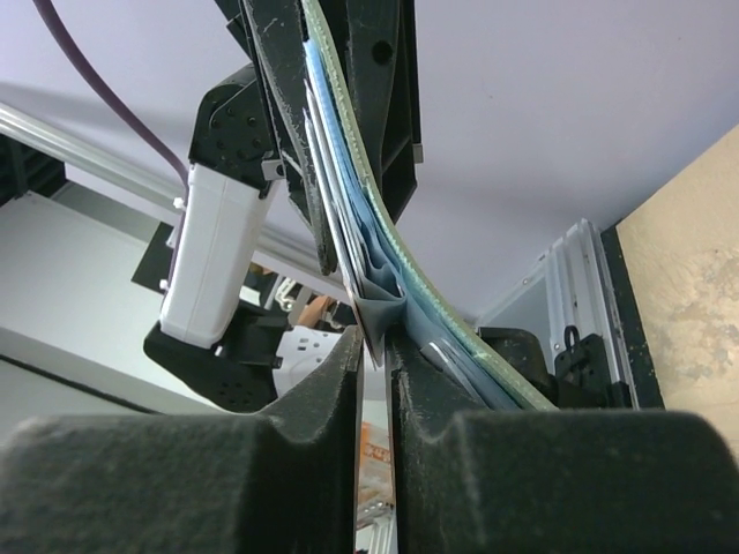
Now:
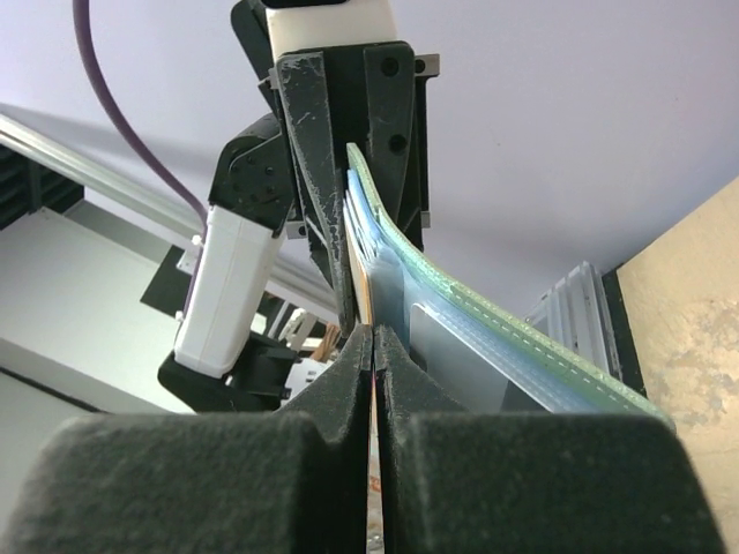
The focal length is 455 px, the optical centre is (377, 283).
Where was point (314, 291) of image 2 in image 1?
[306, 261]
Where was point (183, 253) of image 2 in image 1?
[172, 230]
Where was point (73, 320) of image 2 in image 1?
[68, 304]
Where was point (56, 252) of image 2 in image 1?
[46, 236]
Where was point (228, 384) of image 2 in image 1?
[217, 355]
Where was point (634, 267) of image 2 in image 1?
[634, 221]
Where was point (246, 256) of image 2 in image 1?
[227, 219]
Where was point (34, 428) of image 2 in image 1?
[38, 413]
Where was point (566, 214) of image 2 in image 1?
[563, 169]
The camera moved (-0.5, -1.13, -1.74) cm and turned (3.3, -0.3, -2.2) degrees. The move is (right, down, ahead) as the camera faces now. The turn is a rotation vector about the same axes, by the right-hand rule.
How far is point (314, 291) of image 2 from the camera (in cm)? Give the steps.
Same point in image 1: (306, 261)
Lens distortion: small
Without the rotation = (306, 261) rotated by (-3.3, 0.3, 2.2) degrees = (309, 285)
Disparity in y = 285 - 291 = -6 px, too small to triangulate
Depth by eye ≈ 79.2 cm
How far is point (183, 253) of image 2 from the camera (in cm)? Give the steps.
Same point in image 1: (172, 230)
Lens distortion: small
Without the rotation = (172, 230) rotated by (-3.3, 0.3, 2.2) degrees = (178, 249)
Disparity in x = 178 - 183 = -5 px, too small to triangulate
Depth by eye ≈ 122.6 cm
